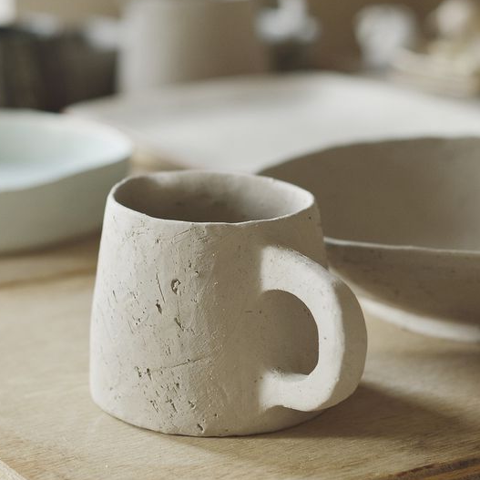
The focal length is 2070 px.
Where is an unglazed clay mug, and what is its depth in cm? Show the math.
Pixel: (219, 306)
Opposite edges: (110, 199), (326, 407)
Apparent size = √((326 − 110)² + (407 − 199)²) = 300 px
Physical size ≈ 11.8 cm
Distance = focal length × physical size / apparent size = 2070 × 11.8 / 300 = 81.4 cm
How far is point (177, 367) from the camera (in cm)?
81.8
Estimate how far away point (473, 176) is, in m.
1.042
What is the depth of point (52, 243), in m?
1.099
